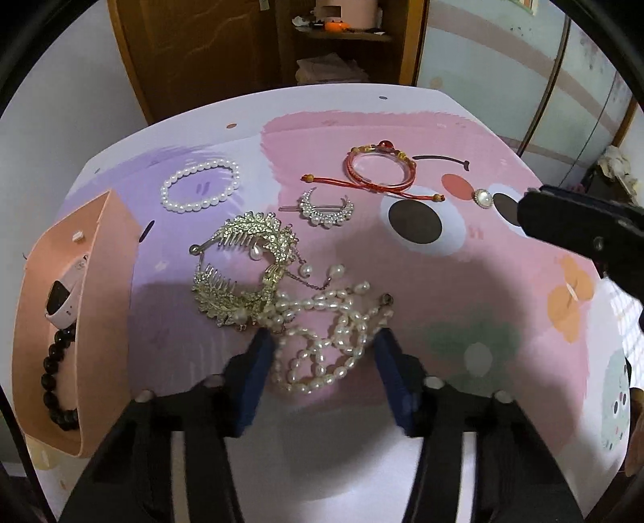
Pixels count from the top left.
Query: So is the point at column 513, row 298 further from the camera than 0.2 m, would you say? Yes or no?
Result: No.
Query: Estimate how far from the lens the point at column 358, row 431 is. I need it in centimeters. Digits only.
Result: 10.4
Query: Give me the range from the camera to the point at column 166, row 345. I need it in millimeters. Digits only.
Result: 124
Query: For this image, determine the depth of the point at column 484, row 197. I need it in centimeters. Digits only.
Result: 17.8
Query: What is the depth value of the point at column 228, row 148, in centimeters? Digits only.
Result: 21.6
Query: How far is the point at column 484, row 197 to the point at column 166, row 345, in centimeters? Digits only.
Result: 26.9
